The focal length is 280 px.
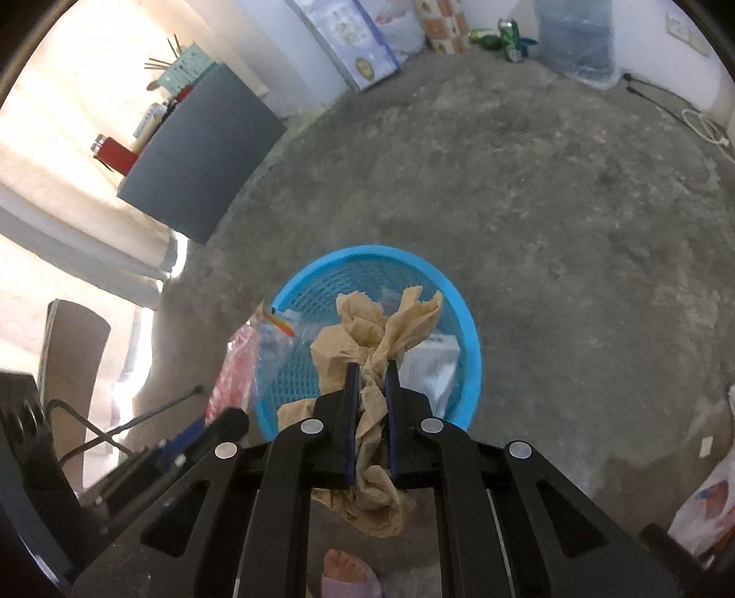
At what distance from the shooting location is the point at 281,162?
80.3cm

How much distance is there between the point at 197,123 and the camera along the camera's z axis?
2.030 feet

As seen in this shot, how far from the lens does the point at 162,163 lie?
602 millimetres

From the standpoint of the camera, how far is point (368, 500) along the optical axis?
7.3 centimetres

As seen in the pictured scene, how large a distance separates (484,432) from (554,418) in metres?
0.110

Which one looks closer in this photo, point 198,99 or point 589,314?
point 589,314

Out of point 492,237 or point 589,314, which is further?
point 492,237

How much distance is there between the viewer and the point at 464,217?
0.490 meters

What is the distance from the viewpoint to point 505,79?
558 millimetres

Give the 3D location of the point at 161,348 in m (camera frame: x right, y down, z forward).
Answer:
(-0.771, 0.166, 0.800)

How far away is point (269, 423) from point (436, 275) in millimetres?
218

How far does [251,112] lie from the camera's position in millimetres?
739

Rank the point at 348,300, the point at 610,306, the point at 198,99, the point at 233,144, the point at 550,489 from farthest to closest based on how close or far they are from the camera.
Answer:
the point at 233,144, the point at 198,99, the point at 610,306, the point at 348,300, the point at 550,489

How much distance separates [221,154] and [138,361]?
852 millimetres

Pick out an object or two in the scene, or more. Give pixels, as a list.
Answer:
- white plastic bag (707,506)
- white carton (432,364)

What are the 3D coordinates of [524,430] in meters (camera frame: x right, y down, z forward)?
(0.219, 0.188, 0.346)

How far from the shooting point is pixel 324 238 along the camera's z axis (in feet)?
2.000
